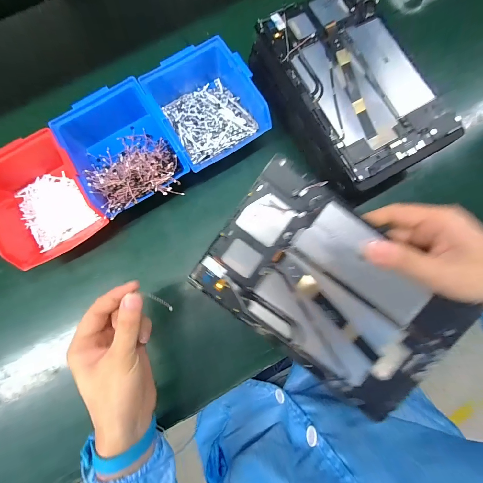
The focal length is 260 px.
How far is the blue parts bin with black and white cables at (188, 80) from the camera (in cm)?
34.5
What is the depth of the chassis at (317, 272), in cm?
24.7
